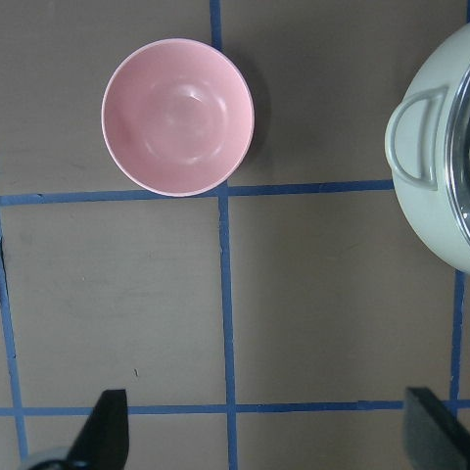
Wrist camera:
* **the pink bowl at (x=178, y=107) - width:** 132 mm.
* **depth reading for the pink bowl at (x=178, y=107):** 439 mm.
